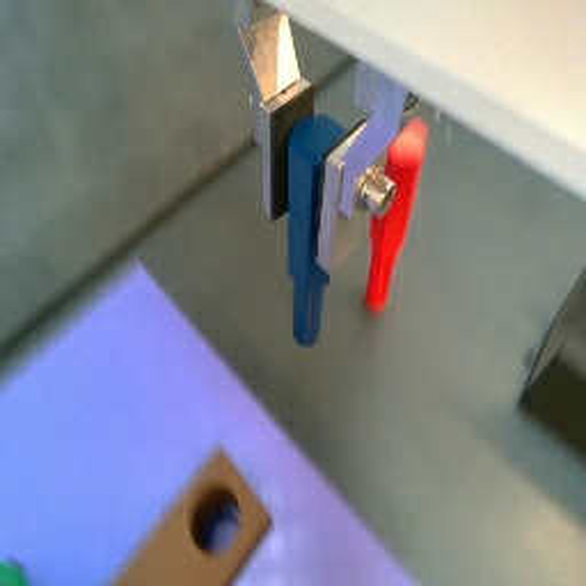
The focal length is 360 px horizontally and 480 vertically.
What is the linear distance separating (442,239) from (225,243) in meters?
0.176

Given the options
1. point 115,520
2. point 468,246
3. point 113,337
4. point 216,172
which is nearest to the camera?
point 115,520

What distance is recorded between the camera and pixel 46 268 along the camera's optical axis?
0.844ft

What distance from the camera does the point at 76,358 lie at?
181 mm

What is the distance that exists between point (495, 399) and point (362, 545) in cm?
13.4

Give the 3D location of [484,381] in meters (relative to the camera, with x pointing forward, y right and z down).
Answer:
(0.227, 0.127, 0.041)

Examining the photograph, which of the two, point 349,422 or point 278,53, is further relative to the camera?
point 349,422

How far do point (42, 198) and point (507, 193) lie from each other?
373 millimetres

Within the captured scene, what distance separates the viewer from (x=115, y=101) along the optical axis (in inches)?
11.11

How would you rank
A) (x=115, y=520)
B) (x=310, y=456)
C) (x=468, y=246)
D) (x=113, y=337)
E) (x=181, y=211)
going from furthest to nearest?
(x=181, y=211)
(x=468, y=246)
(x=310, y=456)
(x=113, y=337)
(x=115, y=520)

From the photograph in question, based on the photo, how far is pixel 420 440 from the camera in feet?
0.693

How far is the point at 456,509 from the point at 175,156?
0.928 ft

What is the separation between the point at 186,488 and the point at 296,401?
0.097 m

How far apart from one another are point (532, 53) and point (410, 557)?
0.600 ft

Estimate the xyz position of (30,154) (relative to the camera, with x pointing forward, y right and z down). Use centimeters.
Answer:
(25.2, -18.1, -7.5)

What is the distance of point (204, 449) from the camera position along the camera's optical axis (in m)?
0.157

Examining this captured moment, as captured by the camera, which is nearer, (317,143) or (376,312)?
(317,143)

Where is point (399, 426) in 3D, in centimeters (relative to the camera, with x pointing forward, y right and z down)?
(21.6, 6.8, 5.9)

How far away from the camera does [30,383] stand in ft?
0.576

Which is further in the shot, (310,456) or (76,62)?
(76,62)

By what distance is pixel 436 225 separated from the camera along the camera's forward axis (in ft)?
0.968

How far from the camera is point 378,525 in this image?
0.190 m

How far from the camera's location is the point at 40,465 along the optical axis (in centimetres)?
15.6
